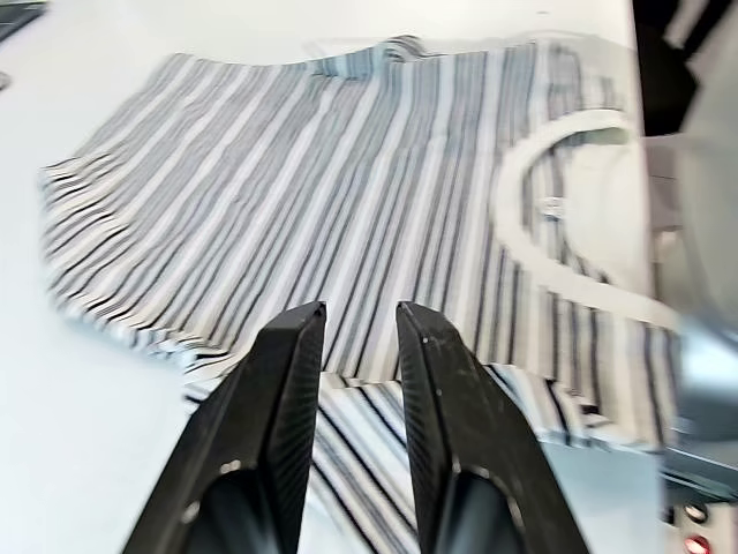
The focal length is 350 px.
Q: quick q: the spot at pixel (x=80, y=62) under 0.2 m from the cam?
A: no
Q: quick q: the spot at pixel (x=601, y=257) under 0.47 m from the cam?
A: yes
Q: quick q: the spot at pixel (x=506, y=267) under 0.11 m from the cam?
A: no
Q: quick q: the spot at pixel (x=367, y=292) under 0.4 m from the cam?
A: yes
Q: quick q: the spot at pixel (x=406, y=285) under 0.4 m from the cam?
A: yes
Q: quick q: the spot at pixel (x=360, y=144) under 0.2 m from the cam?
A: no
